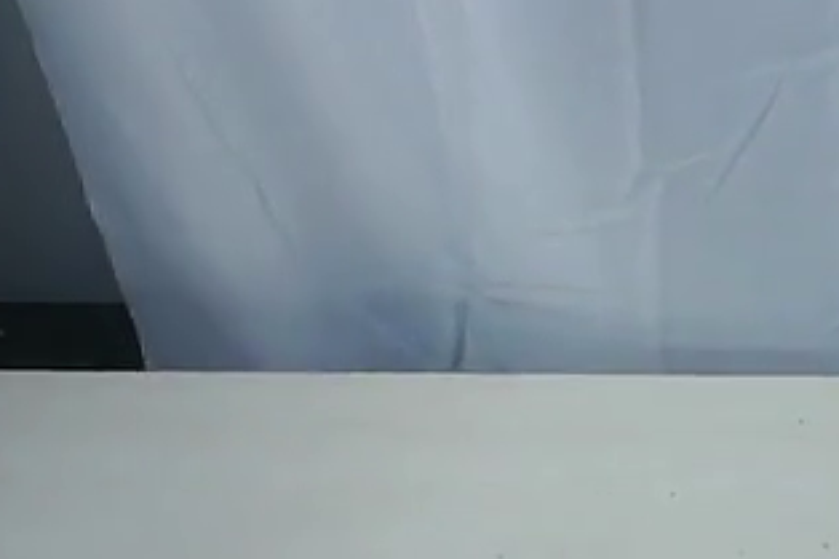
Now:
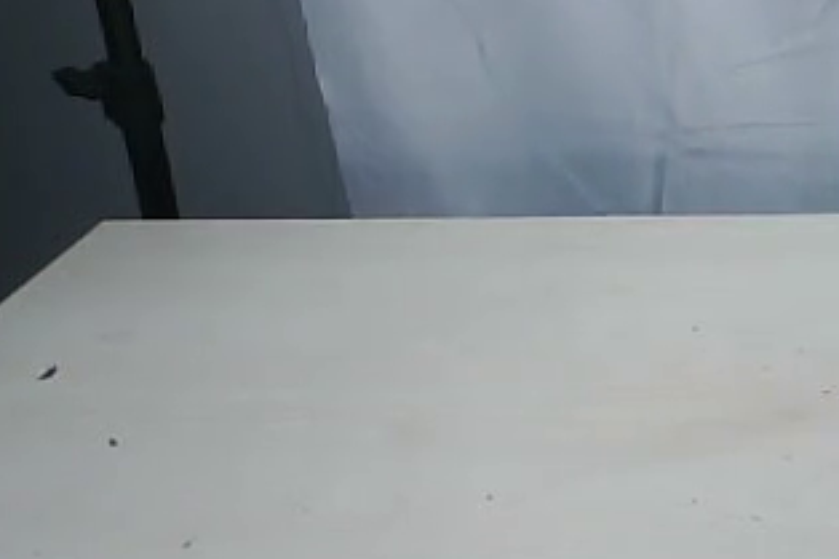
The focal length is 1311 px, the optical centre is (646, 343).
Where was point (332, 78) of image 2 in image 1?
[102, 212]
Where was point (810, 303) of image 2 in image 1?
[615, 519]
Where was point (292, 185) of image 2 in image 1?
[60, 308]
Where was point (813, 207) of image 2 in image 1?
[622, 360]
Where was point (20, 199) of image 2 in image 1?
out of view
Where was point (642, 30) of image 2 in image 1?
[445, 190]
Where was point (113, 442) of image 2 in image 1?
out of view
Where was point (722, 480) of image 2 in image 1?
out of view
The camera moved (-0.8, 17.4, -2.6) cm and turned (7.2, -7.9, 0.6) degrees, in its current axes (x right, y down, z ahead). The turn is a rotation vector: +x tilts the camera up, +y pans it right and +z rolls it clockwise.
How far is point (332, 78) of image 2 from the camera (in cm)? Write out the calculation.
Same point in image 1: (102, 212)
Lens distortion: small
With the camera's turn undone = (102, 212) rotated by (-7.2, 7.9, -0.6) degrees = (305, 384)
Shift in y = 384 - 78 = 306 px
Pixels from centre = 384 - 343 = 41 px
Depth = (focal length * move down - pixels from centre * move ahead) / shift = (1311 * 17.4 - 41 * (-2.6)) / 306 = (22811.4 - (-106.6)) / 306 = 22918 / 306 = 74.9 cm
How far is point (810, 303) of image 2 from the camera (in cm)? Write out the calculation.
Same point in image 1: (615, 519)
Lens distortion: small
With the camera's turn undone = (615, 519) rotated by (-7.2, 7.9, -0.6) degrees = (801, 692)
Shift in y = 692 - 303 = 389 px
Pixels from centre = 692 - 343 = 349 px
Depth = (focal length * move down - pixels from centre * move ahead) / shift = (1311 * 17.4 - 349 * (-2.6)) / 389 = (22811.4 - (-907.4)) / 389 = 23718.8 / 389 = 61.0 cm
